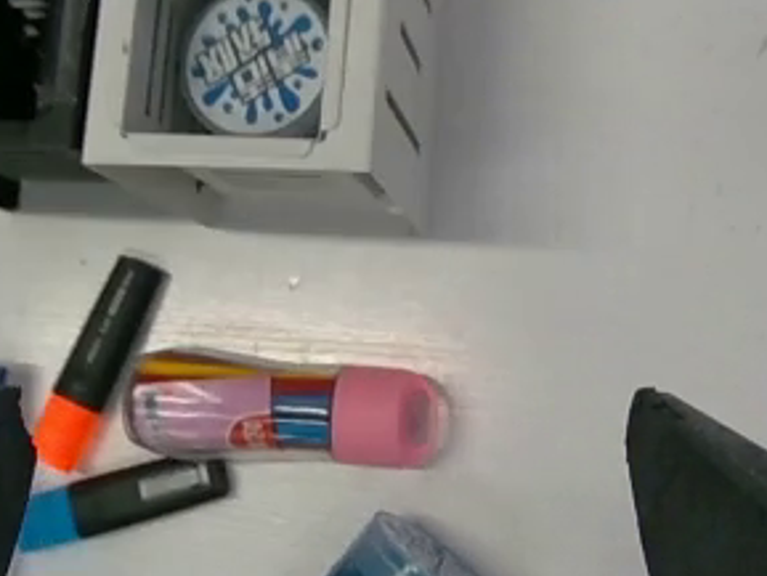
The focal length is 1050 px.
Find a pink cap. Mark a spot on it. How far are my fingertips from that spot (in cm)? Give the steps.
Where the fingertips would meet: at (324, 416), depth ~ 14.9 cm
Pink cap: at (386, 410), depth ~ 42.7 cm
Forward = object depth - fingertip depth = 42.7 - 14.9 = 27.8 cm
Right of the fingertips ~ 1.4 cm
Down from the fingertips ~ 3.3 cm
Total distance = sqrt(forward**2 + right**2 + down**2) = sqrt(27.8**2 + 1.4**2 + 3.3**2) = 28.0 cm
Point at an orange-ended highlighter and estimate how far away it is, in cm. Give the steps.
Pixel: (96, 362)
Edges: (51, 462), (144, 260)
Size in the image = sqrt((144 - 51)**2 + (462 - 260)**2) = 222 px
Physical size ~ 10.4 cm
Depth = focal length * physical size / size in the image = 1050 * 10.4 / 222 = 49.2 cm
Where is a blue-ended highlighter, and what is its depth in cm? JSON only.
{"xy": [134, 495], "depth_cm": 47.3}
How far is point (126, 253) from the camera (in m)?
0.505
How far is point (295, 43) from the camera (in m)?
0.397
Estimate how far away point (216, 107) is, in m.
0.401
